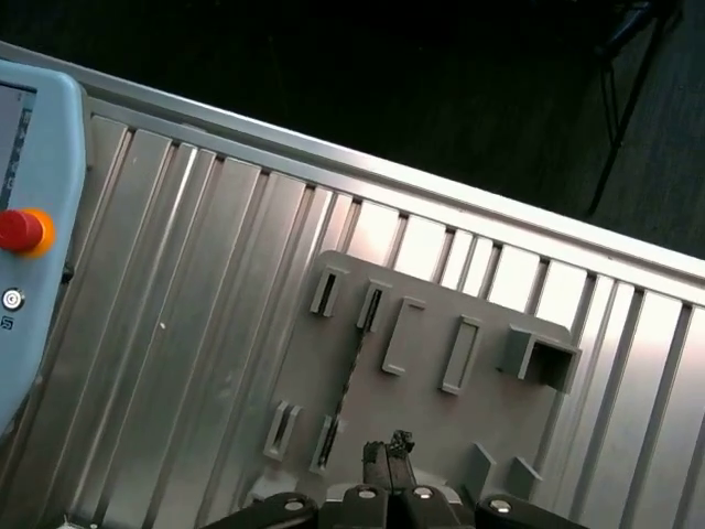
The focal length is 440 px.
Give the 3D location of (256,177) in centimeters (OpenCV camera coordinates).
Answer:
(-7.8, -7.6, 35.7)

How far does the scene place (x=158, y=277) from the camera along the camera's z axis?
1.160 feet

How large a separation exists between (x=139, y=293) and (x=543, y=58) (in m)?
1.247

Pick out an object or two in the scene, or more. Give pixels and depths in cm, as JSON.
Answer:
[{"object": "red button", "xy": [17, 230], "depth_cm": 29.8}, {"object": "narrow strip", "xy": [350, 369], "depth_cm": 34.0}]

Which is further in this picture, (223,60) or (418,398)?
(223,60)

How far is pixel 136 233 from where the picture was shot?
355 millimetres

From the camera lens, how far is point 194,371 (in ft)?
1.146

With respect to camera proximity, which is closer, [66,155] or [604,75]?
[66,155]

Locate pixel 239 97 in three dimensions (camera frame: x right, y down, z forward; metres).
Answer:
(-0.302, -0.470, 1.181)

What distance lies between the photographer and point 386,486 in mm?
131

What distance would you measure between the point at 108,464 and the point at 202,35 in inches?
46.82

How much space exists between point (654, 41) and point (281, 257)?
1.037 meters

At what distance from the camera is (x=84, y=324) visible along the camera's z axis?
0.352 meters

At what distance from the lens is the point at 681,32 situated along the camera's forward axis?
119.3 cm

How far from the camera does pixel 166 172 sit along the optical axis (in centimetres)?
36.0

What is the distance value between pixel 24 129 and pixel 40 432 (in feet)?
0.780

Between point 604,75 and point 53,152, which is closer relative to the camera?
point 53,152

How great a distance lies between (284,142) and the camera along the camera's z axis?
0.357 m
